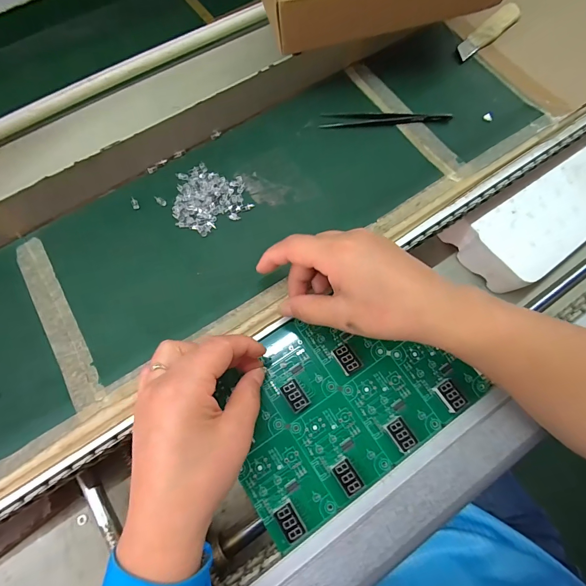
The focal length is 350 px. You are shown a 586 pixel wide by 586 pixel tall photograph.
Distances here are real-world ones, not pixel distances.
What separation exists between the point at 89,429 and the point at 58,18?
1.89m

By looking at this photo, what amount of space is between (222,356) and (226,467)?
6.5cm

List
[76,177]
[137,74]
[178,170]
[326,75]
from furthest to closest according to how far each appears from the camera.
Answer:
1. [137,74]
2. [326,75]
3. [178,170]
4. [76,177]

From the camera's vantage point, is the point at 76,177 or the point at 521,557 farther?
the point at 521,557

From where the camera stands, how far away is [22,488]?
25.6 centimetres

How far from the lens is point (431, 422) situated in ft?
0.91

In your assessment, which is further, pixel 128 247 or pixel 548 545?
pixel 548 545

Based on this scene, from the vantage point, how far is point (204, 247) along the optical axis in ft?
1.02

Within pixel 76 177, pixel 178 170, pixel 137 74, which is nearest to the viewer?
pixel 76 177

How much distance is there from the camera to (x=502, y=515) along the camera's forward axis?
384 millimetres

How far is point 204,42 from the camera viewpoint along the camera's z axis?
514 mm

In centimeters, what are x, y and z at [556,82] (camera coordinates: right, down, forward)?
(29.5, -23.6, 38.7)

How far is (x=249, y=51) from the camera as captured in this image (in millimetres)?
531

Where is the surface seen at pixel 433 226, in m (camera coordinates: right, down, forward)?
(0.136, -0.064, 0.334)

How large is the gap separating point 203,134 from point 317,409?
0.921 ft

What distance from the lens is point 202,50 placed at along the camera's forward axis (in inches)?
20.57

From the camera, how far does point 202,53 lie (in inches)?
20.69

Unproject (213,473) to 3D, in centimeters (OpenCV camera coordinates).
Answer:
(-4.5, 10.3, 19.7)

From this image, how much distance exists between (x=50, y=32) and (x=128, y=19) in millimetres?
325

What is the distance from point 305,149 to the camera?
0.35m

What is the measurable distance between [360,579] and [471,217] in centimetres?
35.6

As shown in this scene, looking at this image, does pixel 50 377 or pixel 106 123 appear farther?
pixel 106 123

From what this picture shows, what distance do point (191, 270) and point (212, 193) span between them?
7.9 cm
